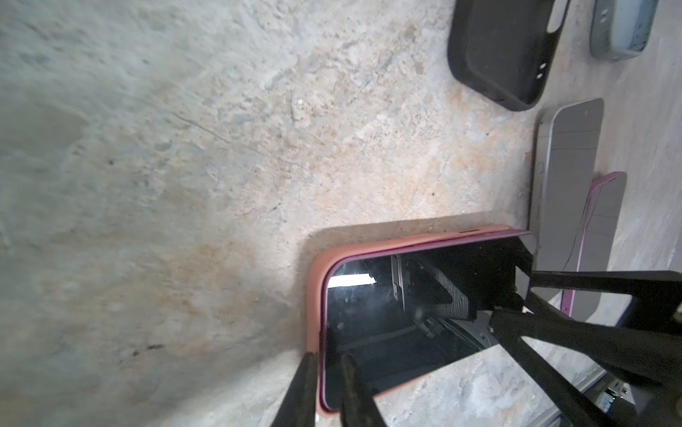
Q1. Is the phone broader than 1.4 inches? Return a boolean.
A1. True

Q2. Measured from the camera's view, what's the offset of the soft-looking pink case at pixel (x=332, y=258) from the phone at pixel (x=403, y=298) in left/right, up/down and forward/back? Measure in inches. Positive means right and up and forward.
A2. -1.4, 0.8, -0.7

